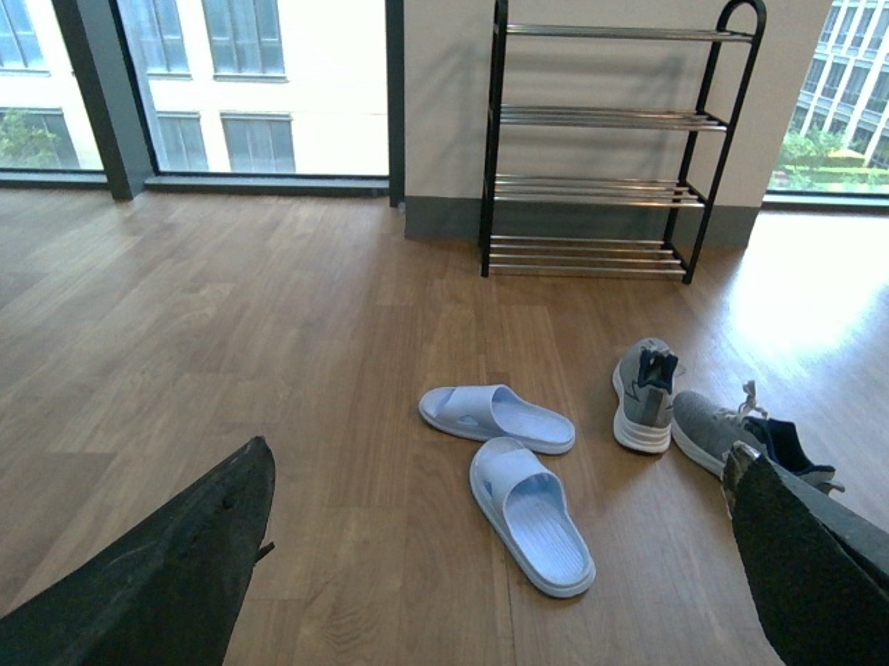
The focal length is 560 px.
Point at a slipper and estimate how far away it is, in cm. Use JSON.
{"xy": [520, 496], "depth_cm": 72.7}
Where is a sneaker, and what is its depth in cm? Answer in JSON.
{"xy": [643, 373], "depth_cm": 83.1}
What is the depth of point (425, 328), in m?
1.101
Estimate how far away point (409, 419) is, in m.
0.865
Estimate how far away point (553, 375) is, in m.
0.974
